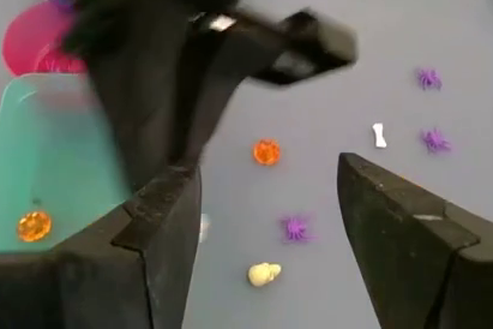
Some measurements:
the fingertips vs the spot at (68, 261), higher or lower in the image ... higher
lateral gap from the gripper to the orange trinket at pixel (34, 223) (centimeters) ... left by 16
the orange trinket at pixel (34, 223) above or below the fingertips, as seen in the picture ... below
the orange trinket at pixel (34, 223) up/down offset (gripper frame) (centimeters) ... down by 12
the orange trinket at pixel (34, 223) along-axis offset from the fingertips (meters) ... 0.15
